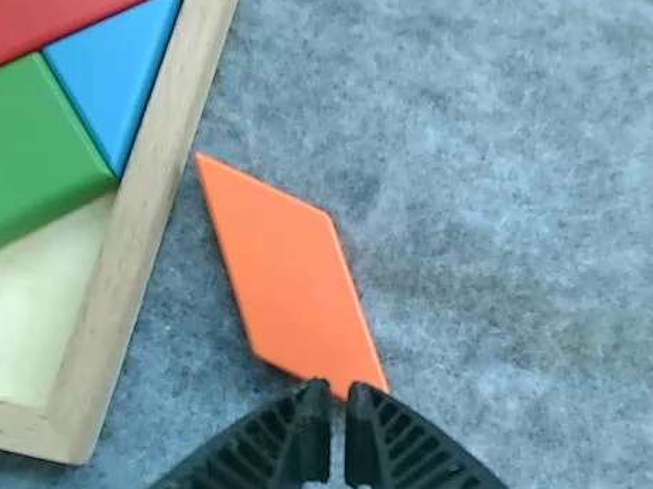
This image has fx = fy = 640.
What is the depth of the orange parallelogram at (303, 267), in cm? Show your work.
Actual size ≈ 2.5 cm
Edge pixels: (233, 291), (344, 254)
Size in the image = √((344 − 233)² + (291 − 254)²) = 117 px
Distance from the camera = focal length × actual size ÷ size in the image = 640 × 2.5 ÷ 117 = 13.7 cm
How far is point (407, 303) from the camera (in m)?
0.150
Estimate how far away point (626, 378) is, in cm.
15.1
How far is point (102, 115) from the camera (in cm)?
14.4
